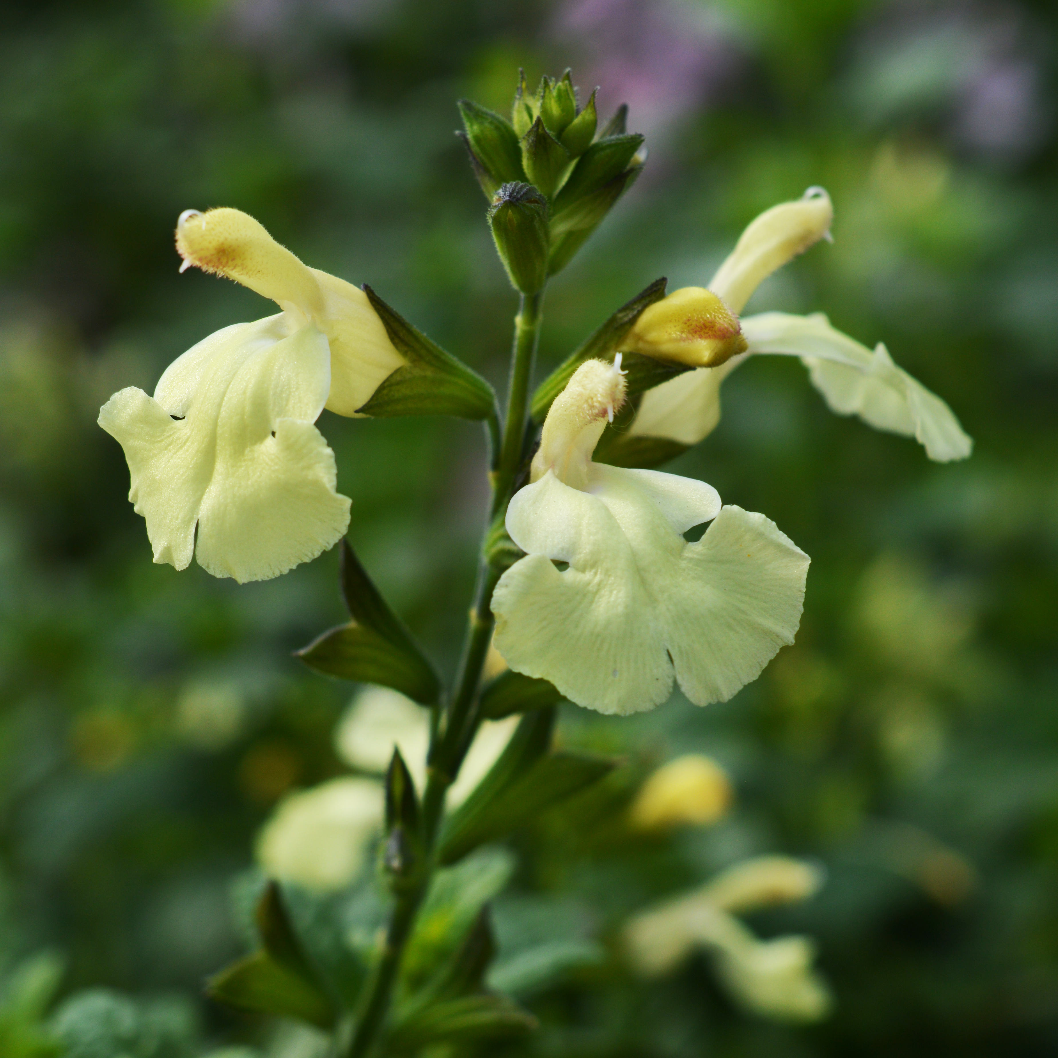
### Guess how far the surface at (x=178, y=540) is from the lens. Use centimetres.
about 10.0cm

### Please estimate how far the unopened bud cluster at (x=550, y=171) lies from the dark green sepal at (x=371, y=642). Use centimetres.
about 3.1cm

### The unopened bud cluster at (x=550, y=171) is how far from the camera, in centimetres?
about 10.8cm

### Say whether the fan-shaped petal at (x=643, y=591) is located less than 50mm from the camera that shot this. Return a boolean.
false

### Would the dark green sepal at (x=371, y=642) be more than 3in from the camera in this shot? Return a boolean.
true

